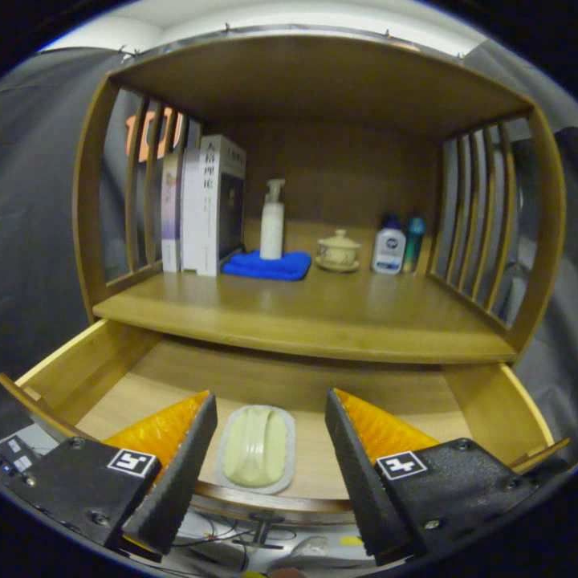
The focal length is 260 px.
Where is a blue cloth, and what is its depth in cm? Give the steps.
Pixel: (288, 270)
Edges: (223, 266), (309, 266)
Size in pixels = 309 - 223 = 86 px
True size: about 14.3 cm
Depth = focal length * true size / size in pixels = 260 * 14.3 / 86 = 43.2 cm
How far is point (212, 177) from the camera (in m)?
0.350
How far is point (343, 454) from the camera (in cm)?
9.5
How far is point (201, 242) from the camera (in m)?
0.398
